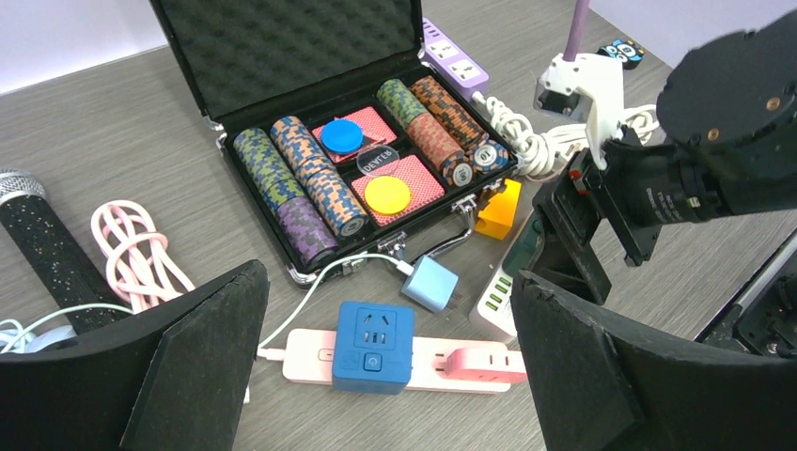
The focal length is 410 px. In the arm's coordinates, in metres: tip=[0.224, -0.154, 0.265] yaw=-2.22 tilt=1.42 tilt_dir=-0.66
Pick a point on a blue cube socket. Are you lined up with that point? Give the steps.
Blue cube socket: at (372, 356)
Spot straight below the gripper: (369, 373)
Offset right in the picture ≈ 0.002 m
Offset up in the picture ≈ 0.013 m
Picture right, in the arm's axes = (cos(yaw), sin(yaw)) = (cos(-2.22), sin(-2.22)) = (-0.605, -0.797)
Picture up, in the arm's axes = (-sin(yaw), cos(yaw)) = (0.797, -0.605)
Move = offset right × picture right + offset up × picture up = 0.002 × (-0.605, -0.797) + 0.013 × (0.797, -0.605) = (0.009, -0.009) m
New position = tip + move = (0.224, -0.154) + (0.009, -0.009) = (0.233, -0.163) m
Length of the move = √(0.009² + (-0.009)²) = 0.013 m
Lined up (within 0.02 m)? 0.013 < 0.02, so yes
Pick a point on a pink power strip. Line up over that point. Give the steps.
Pink power strip: at (452, 365)
Spot straight below the gripper: (369, 373)
Offset right in the picture ≈ 0.068 m
Offset up in the picture ≈ 0.013 m
Picture right, in the arm's axes = (cos(yaw), sin(yaw)) = (cos(-2.22), sin(-2.22)) = (-0.605, -0.797)
Picture up, in the arm's axes = (-sin(yaw), cos(yaw)) = (0.797, -0.605)
Move = offset right × picture right + offset up × picture up = 0.068 × (-0.605, -0.797) + 0.013 × (0.797, -0.605) = (-0.031, -0.062) m
New position = tip + move = (0.224, -0.154) + (-0.031, -0.062) = (0.193, -0.216) m
Length of the move = √((-0.031)² + (-0.062)²) = 0.069 m
Lined up already (within 0.02 m)? 0.069 ≥ 0.02, so no
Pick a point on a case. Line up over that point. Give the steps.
Case: at (280, 58)
Spot straight below the gripper: (369, 373)
Offset right in the picture ≈ -0.116 m
Offset up in the picture ≈ 0.346 m
Picture right, in the arm's axes = (cos(yaw), sin(yaw)) = (cos(-2.22), sin(-2.22)) = (-0.605, -0.797)
Picture up, in the arm's axes = (-sin(yaw), cos(yaw)) = (0.797, -0.605)
Move = offset right × picture right + offset up × picture up = -0.116 × (-0.605, -0.797) + 0.346 × (0.797, -0.605) = (0.346, -0.117) m
New position = tip + move = (0.224, -0.154) + (0.346, -0.117) = (0.570, -0.271) m
Length of the move = √(0.346² + (-0.117)²) = 0.365 m
Lined up already (within 0.02 m)? 0.365 ≥ 0.02, so no
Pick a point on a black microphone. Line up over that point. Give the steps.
Black microphone: at (75, 284)
Spot straight below the gripper: (369, 373)
Offset right in the picture ≈ -0.262 m
Offset up in the picture ≈ 0.080 m
Picture right, in the arm's axes = (cos(yaw), sin(yaw)) = (cos(-2.22), sin(-2.22)) = (-0.605, -0.797)
Picture up, in the arm's axes = (-sin(yaw), cos(yaw)) = (0.797, -0.605)
Move = offset right × picture right + offset up × picture up = -0.262 × (-0.605, -0.797) + 0.080 × (0.797, -0.605) = (0.222, 0.160) m
New position = tip + move = (0.224, -0.154) + (0.222, 0.160) = (0.446, 0.006) m
Length of the move = √(0.222² + 0.160²) = 0.274 m
Lined up already (within 0.02 m)? 0.274 ≥ 0.02, so no
